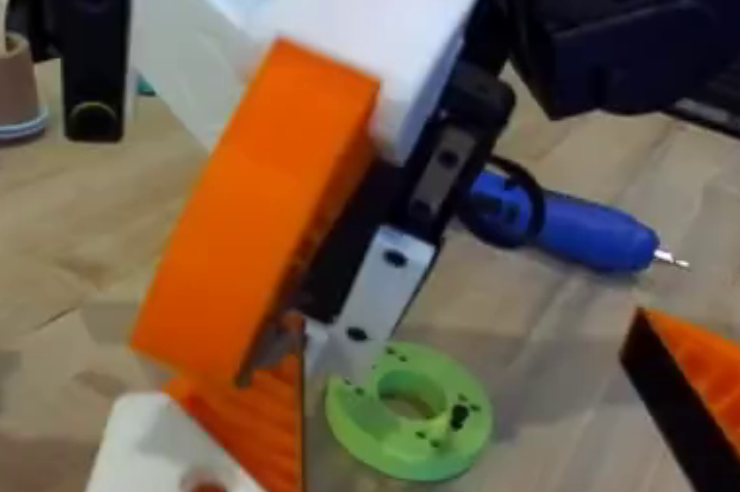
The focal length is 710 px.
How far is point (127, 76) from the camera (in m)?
0.286
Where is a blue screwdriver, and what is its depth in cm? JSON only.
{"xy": [585, 232], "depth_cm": 52.2}
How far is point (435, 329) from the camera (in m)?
0.459
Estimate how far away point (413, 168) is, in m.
0.184
